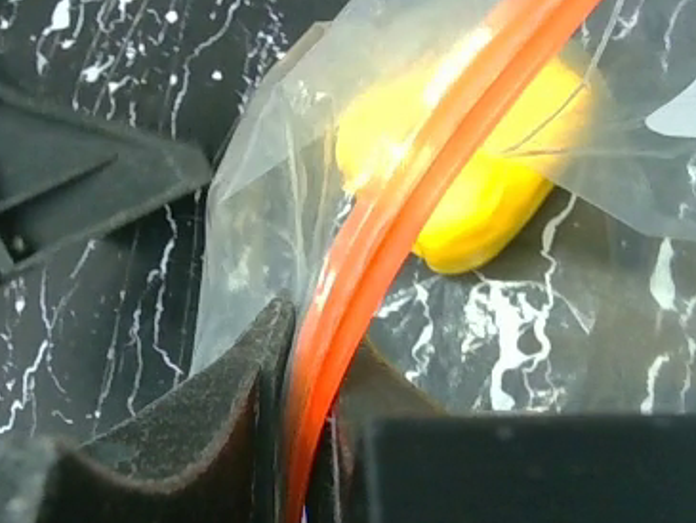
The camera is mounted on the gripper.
Input: For this photo, is the point at <44, 281> or the orange zip strip at <489, 77> closer to the camera?
Output: The orange zip strip at <489, 77>
Input: Roughly how far is the point at <153, 119> from the orange zip strip at <489, 77> in the actual scene?
Output: 11.9 inches
Input: How distant is the point at <599, 39> from the point at <65, 170>?
Output: 8.3 inches
Input: Depth reading at the point at <466, 298>?
Output: 11.9 inches
Input: How far back from the lens is the point at <82, 401>?
Output: 14.6 inches
Input: Which is farther from the spot the photo was taken from, the point at <153, 119> or the point at <599, 39>?
Output: The point at <153, 119>
